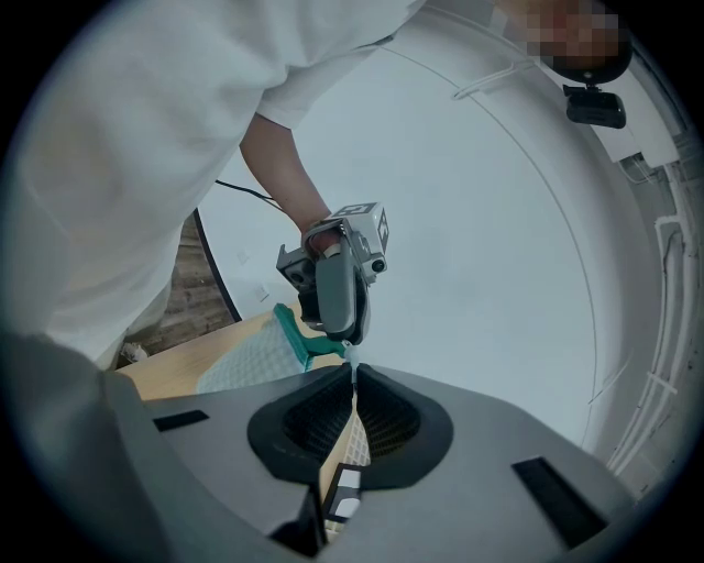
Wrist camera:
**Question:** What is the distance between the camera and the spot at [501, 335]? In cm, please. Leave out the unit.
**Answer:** 66.3

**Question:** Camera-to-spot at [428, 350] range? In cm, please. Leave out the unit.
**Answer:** 75.8

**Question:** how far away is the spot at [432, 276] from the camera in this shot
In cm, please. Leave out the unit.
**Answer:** 72.4

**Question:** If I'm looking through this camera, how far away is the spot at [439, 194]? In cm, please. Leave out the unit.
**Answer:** 67.7

